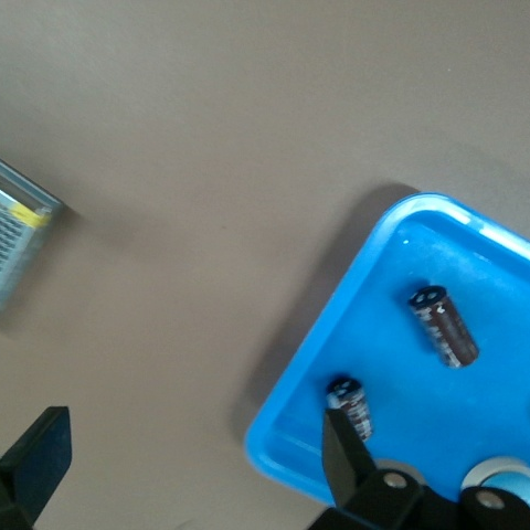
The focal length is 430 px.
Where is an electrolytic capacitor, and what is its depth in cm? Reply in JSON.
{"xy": [346, 392], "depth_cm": 34.3}
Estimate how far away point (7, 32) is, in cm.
30.4
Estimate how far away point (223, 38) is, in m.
0.299
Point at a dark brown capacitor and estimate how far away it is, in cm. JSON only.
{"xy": [432, 304], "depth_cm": 31.4}
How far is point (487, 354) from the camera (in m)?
0.353
